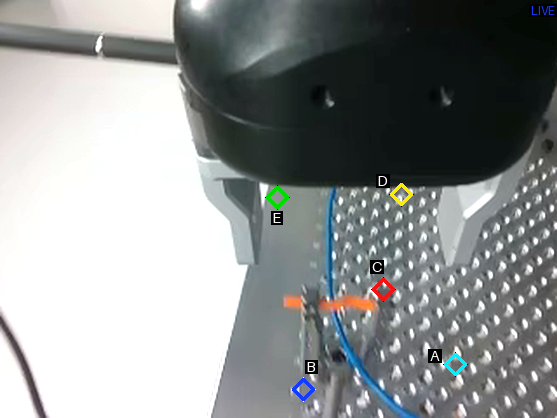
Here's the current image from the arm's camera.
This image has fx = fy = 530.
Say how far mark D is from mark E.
approx. 10.7 centimetres
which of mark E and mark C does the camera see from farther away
mark E
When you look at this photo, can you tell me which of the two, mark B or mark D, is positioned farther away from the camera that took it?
mark D
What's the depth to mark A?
approx. 34.3 centimetres
